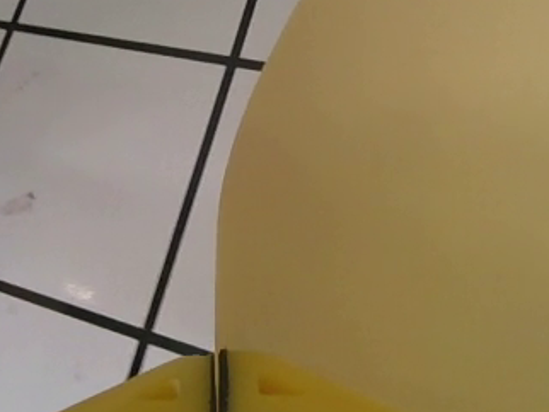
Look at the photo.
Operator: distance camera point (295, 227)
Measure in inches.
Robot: 8.7
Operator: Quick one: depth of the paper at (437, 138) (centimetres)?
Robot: 21.7
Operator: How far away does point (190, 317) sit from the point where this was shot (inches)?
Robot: 8.7
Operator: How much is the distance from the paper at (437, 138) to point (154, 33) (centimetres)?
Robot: 11.2
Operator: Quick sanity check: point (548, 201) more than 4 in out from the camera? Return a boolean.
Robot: True
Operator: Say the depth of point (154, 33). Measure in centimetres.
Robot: 25.1
